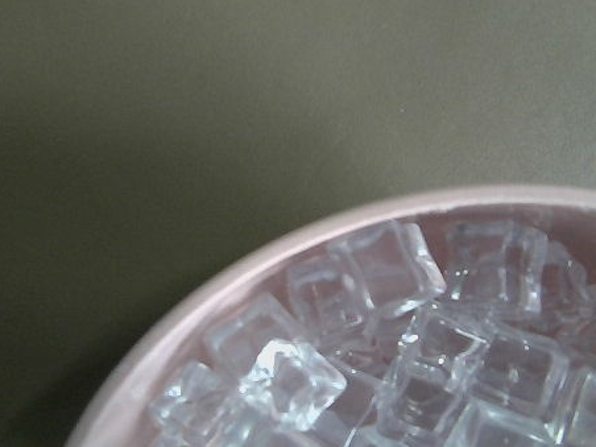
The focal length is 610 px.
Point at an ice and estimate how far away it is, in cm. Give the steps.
Position in the image: (290, 383)
Endpoints: (258, 355), (322, 412)
Apparent span = sqrt((322 - 258)^2 + (412 - 355)^2) = 86 px
Actual span ≈ 2.3 cm
Depth = focal length * actual span / apparent span = 610 * 2.3 / 86 = 16.3 cm
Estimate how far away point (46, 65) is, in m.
0.200
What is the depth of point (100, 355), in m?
0.223
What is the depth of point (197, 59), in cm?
20.2
